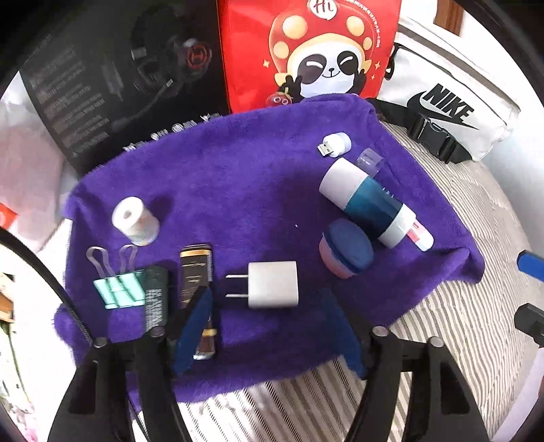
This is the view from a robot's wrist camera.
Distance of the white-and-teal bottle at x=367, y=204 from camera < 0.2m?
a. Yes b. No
a
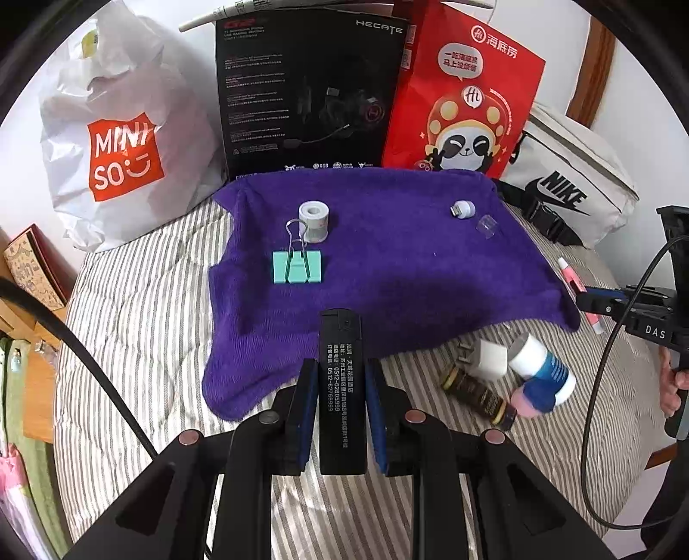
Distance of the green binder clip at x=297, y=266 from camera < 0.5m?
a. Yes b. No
a
